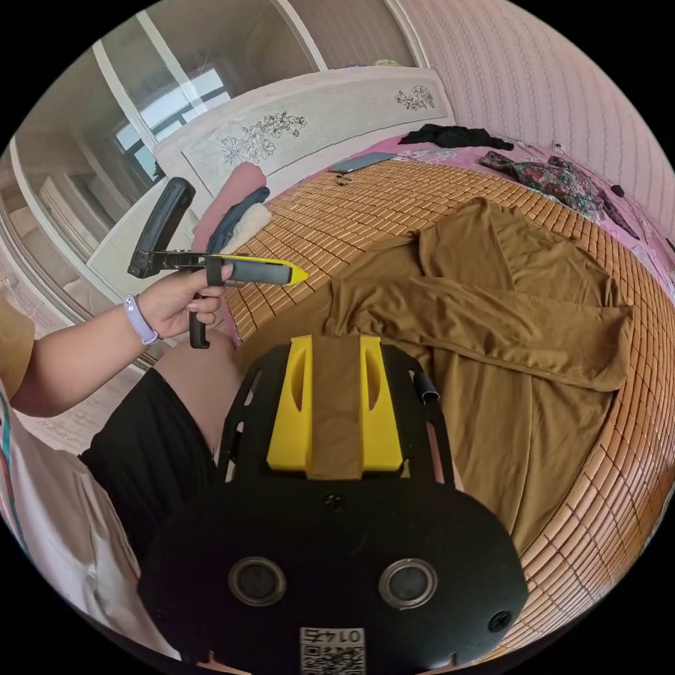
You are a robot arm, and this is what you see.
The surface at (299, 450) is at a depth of 0.061 meters.
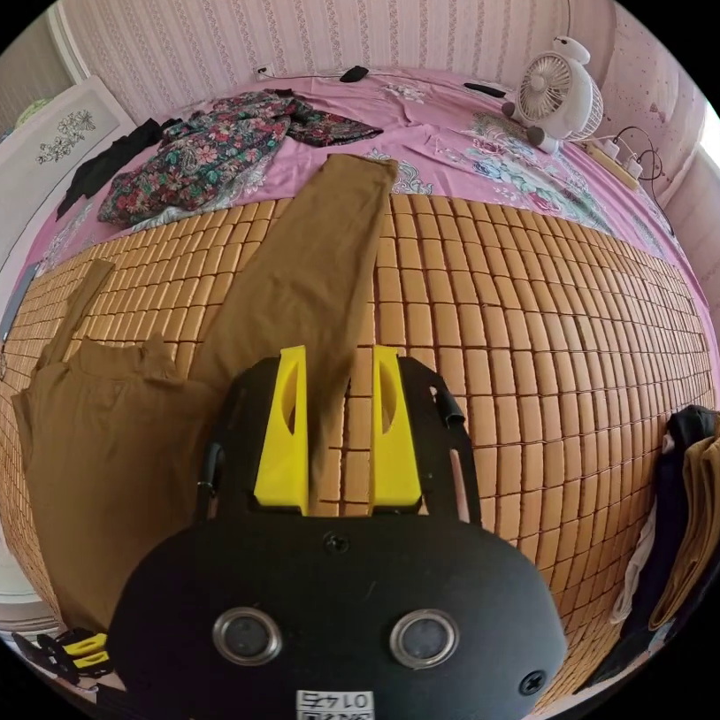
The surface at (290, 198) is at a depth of 0.258 meters.
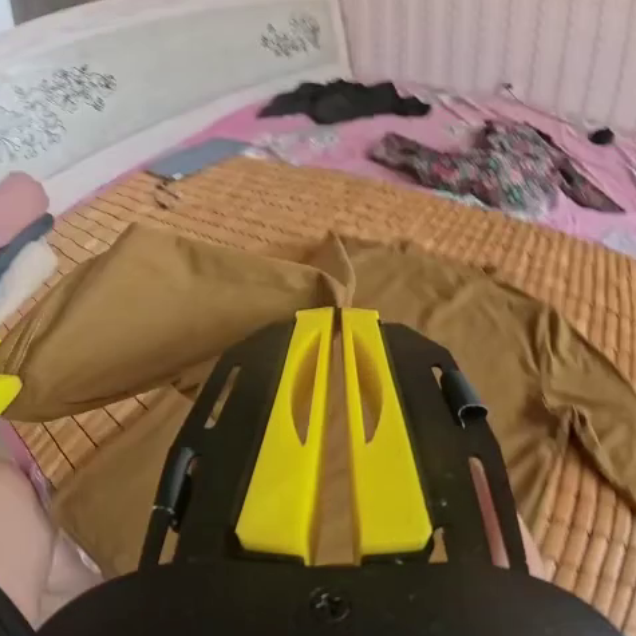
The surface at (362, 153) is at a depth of 0.945 meters.
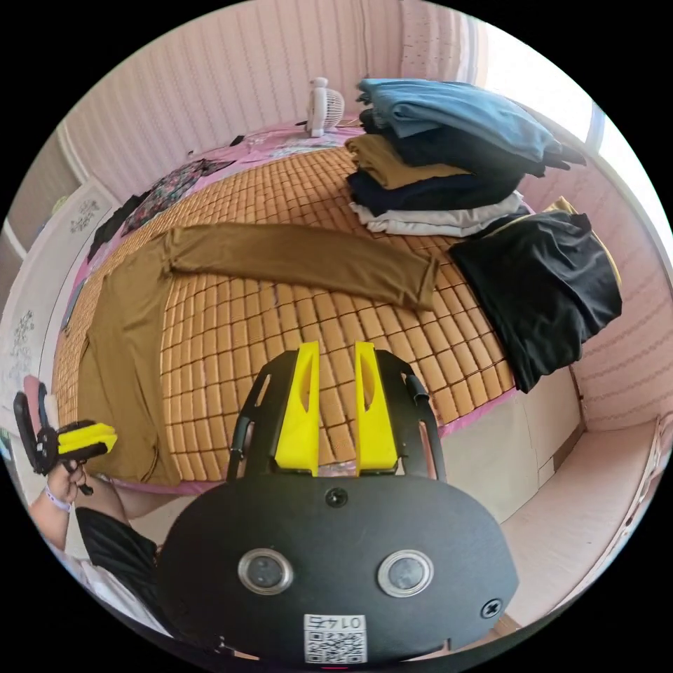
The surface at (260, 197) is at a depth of 0.375 meters.
